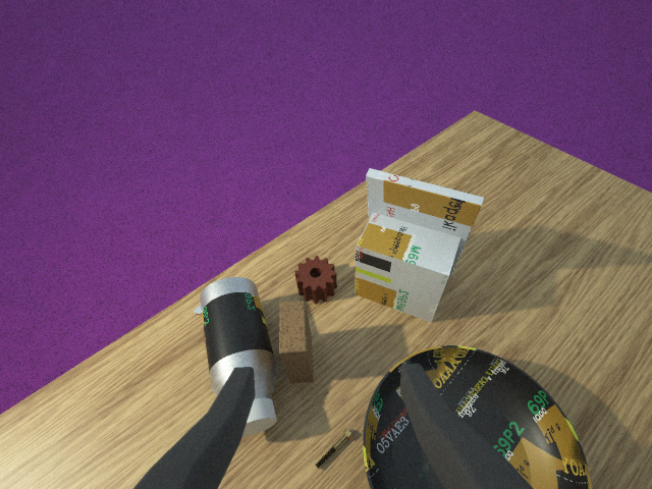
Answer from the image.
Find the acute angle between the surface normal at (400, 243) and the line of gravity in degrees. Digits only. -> 0
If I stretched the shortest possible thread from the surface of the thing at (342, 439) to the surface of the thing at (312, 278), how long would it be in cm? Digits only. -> 10
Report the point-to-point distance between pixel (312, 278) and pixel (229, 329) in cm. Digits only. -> 8
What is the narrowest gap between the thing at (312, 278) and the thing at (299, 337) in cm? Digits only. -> 3
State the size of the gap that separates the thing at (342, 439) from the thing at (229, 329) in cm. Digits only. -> 4
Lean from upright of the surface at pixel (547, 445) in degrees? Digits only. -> 45
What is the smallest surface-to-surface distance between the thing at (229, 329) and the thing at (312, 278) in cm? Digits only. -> 3
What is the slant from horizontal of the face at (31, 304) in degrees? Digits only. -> 0
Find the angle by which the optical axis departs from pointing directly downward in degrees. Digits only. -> 39
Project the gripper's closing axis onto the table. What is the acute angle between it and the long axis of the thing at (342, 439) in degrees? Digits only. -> 41
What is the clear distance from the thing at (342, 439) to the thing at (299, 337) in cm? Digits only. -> 4
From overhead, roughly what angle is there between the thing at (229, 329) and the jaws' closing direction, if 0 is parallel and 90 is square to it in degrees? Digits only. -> 73
